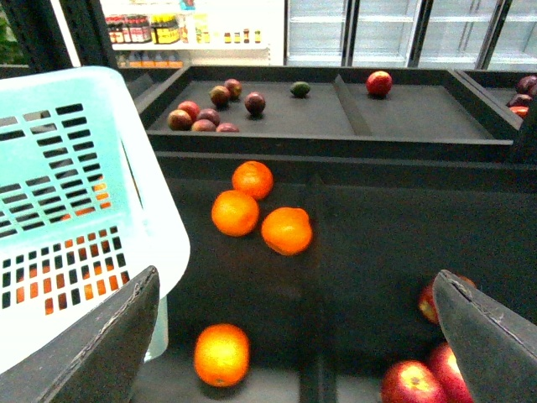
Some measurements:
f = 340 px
Q: Moving from the orange at x=222, y=344 to the red apple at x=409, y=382, does the horizontal pixel coordinate increase?
A: yes
Q: In the camera image, which way should you move to go from the orange at x=222, y=344 toward the red apple, right or left?
A: right
